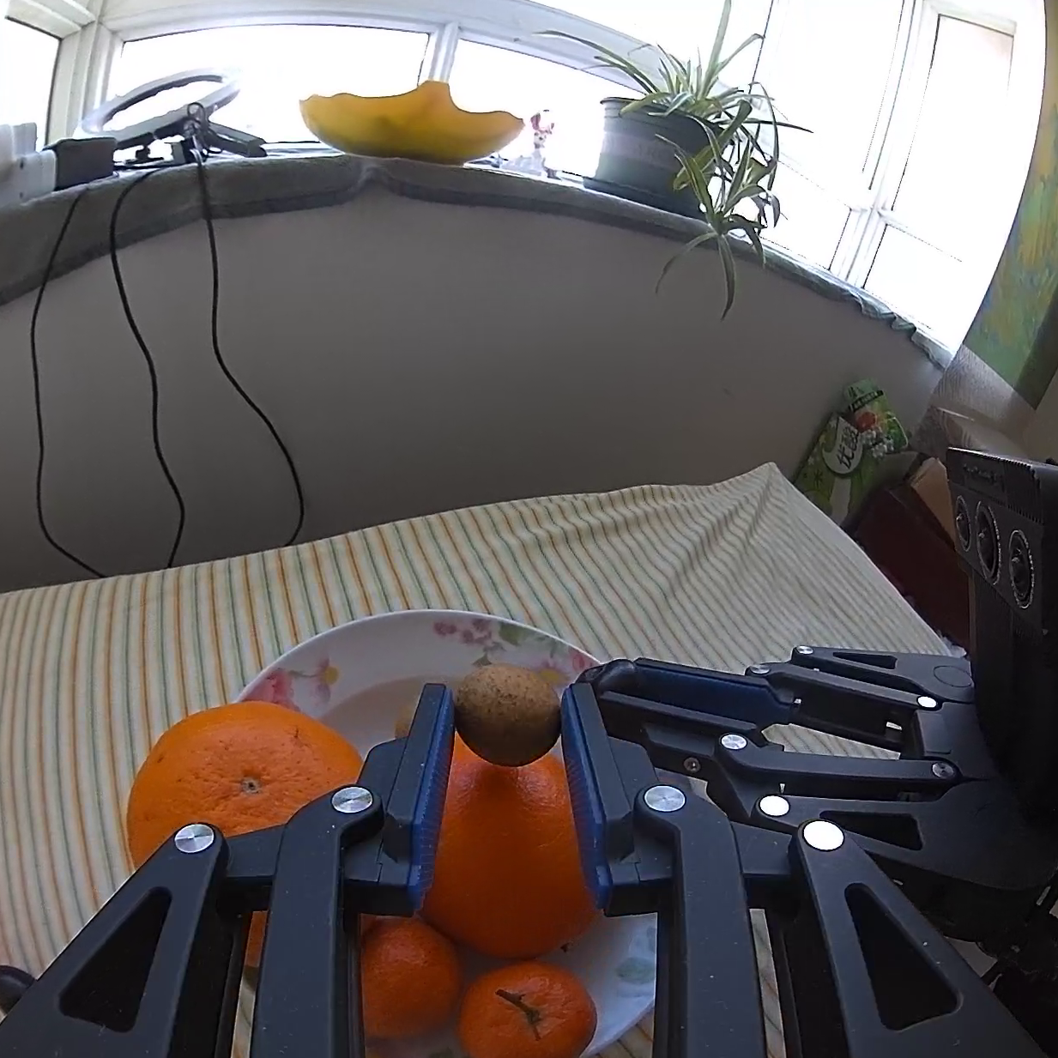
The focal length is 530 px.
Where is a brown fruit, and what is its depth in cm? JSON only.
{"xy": [508, 715], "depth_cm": 11.5}
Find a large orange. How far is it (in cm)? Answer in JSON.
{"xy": [510, 852], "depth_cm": 12.1}
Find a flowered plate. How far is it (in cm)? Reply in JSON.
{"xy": [312, 680], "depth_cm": 18.8}
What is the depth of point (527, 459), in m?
0.529
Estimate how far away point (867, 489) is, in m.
0.687
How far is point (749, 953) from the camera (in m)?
0.045
